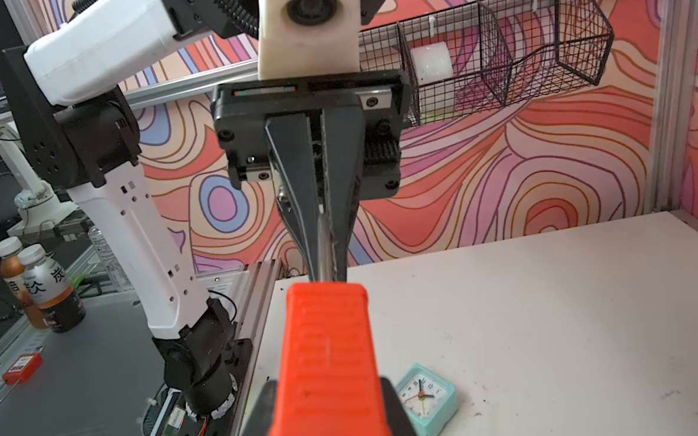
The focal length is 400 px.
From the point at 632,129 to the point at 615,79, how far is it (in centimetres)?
9.6

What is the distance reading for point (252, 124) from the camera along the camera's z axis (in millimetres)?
183

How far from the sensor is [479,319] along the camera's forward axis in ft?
1.98

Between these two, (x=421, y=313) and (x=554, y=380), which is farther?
(x=421, y=313)

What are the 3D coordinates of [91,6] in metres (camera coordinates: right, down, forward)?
(-0.199, -0.153, 0.277)

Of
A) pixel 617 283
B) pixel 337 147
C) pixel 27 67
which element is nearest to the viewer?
pixel 337 147

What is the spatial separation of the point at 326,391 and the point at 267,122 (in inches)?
5.15

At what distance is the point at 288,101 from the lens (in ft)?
0.61

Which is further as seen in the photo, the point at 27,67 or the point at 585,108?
the point at 585,108

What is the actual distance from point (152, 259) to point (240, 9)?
0.30 meters

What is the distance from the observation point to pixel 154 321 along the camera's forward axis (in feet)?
1.53

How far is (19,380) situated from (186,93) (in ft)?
1.77

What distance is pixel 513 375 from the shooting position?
52.5 cm

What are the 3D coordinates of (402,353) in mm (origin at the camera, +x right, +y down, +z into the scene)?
(72, 174, 582)

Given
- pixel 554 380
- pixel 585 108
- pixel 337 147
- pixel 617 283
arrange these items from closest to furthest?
1. pixel 337 147
2. pixel 554 380
3. pixel 617 283
4. pixel 585 108

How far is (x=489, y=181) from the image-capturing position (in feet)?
2.51

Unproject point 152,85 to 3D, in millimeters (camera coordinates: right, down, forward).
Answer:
(-350, -220, 659)

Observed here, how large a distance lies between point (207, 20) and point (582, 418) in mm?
519

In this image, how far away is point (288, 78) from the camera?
0.642ft

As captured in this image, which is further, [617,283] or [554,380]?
[617,283]

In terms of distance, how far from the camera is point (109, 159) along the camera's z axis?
15.33 inches

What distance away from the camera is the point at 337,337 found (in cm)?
8.8

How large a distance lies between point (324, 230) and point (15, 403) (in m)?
0.76
